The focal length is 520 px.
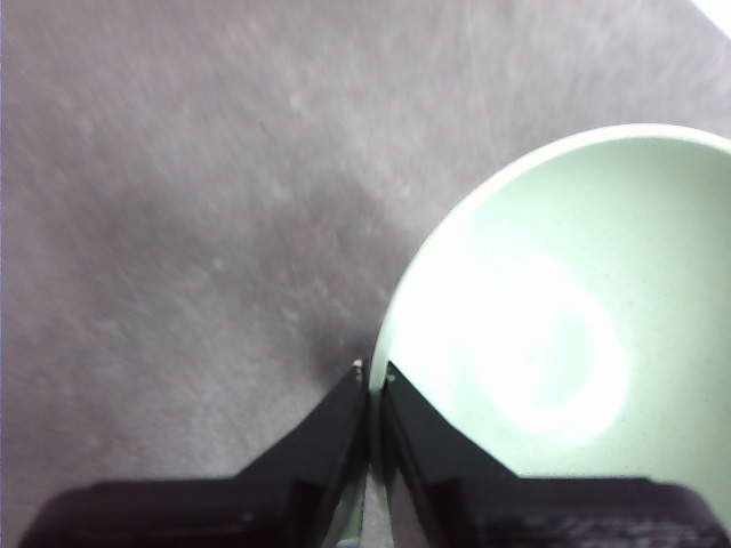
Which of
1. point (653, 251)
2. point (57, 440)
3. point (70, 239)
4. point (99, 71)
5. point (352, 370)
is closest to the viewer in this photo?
point (352, 370)

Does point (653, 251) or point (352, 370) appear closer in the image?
point (352, 370)

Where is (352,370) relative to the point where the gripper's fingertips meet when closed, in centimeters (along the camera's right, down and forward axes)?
(-0.5, -0.4, -0.8)

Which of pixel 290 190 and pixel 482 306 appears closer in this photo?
pixel 482 306

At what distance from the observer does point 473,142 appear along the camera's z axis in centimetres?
47.3

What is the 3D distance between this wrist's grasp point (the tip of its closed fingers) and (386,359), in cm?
1.6

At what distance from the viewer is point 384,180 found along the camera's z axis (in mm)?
427

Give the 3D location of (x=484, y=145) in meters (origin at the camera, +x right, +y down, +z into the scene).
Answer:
(0.102, -0.119, 0.475)

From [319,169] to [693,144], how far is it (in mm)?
310

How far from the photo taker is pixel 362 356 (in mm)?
360

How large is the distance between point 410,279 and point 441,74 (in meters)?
0.43

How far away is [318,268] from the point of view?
1.243 feet

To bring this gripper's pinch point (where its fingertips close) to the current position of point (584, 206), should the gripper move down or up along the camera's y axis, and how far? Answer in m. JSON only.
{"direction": "up", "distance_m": 0.049}

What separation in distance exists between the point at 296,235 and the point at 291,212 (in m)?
0.02

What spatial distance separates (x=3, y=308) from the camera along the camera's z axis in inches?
12.24

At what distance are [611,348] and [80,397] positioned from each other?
284mm

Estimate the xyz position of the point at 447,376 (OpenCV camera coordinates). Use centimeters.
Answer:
(2.5, 3.4, 17.5)

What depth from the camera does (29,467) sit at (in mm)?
282

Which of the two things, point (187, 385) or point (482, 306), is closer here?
point (482, 306)

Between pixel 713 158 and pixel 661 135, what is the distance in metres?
0.02

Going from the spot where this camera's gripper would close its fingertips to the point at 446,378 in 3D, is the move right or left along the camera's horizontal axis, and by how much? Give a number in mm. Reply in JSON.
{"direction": "right", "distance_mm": 24}

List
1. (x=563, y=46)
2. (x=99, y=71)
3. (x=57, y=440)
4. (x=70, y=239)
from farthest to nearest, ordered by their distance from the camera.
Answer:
1. (x=563, y=46)
2. (x=99, y=71)
3. (x=70, y=239)
4. (x=57, y=440)

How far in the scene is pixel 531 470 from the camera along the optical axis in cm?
17.9

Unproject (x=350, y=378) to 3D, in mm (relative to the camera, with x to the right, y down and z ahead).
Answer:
(-5, 24, 118)

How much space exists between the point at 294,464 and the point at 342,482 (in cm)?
1.0

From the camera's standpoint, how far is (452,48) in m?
0.52

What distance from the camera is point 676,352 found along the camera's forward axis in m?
0.18
